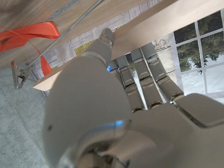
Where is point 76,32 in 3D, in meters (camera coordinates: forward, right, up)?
(0.554, -0.182, 0.240)

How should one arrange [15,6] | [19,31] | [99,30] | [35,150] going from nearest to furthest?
[15,6], [19,31], [99,30], [35,150]

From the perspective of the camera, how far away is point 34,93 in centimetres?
91.2

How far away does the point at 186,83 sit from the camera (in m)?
0.47

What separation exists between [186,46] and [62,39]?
60.8cm

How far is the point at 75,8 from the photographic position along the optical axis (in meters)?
0.33

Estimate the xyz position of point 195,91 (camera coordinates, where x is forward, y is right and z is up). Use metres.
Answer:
(0.464, 0.400, -0.034)

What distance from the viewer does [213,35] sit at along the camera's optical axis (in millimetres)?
391

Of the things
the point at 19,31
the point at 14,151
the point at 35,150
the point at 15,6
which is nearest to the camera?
the point at 15,6

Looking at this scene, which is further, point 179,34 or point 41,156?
point 41,156

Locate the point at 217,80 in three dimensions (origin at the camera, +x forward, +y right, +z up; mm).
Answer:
(419, 461, 14)

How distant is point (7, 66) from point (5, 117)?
0.31 m

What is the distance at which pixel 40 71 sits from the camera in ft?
2.72

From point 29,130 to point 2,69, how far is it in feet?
1.44

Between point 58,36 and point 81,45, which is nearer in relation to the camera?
point 58,36

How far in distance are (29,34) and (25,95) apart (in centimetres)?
66.7

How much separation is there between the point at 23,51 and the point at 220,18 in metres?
0.88

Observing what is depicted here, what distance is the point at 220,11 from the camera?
37.1 cm

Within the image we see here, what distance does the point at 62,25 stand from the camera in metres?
0.42

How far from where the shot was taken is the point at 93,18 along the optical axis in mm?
448

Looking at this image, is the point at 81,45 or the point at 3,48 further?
the point at 81,45

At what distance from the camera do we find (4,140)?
28.05 inches

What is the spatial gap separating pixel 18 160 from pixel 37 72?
57.7 centimetres
